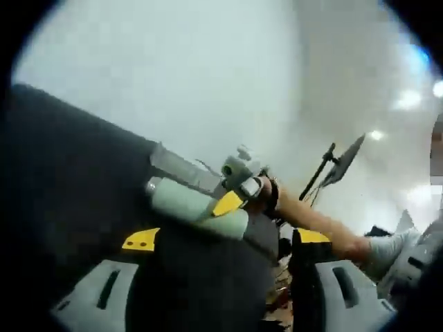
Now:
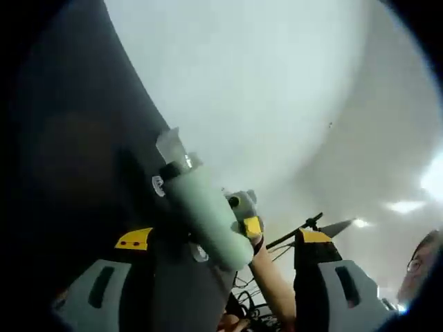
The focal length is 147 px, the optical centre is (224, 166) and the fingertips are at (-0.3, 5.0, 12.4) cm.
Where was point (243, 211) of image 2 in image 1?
[238, 177]
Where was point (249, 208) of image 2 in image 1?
[242, 171]
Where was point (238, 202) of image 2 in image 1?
[231, 170]
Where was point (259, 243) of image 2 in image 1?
[272, 193]
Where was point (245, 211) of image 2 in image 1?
[240, 176]
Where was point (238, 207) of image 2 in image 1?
[232, 175]
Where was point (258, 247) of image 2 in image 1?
[275, 196]
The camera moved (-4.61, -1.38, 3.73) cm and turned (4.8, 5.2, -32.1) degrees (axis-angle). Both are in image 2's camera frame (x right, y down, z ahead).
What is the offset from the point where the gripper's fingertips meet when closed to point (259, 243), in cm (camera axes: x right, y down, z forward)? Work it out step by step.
Same point in image 1: (272, 193)
Lens distortion: too large to triangulate
Depth by eye: about 27.8 cm
Right of the camera: about 7.5 cm
Down from the camera: about 16.6 cm
Offset = (right, down, depth) - fingertips = (7.5, 16.6, 27.8) - (-0.3, 5.0, 12.4) = (7.8, 11.6, 15.4) cm
Between the fingers? no
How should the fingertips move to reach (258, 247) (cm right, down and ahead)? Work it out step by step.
Same point in image 1: (275, 196)
Lens distortion: too large to triangulate
Depth by eye: about 27.7 cm
Right of the camera: about 7.5 cm
Down from the camera: about 17.6 cm
Offset = (right, down, depth) - fingertips = (7.5, 17.6, 27.7) - (-0.3, 5.0, 12.4) = (7.8, 12.6, 15.3) cm
Between the fingers? no
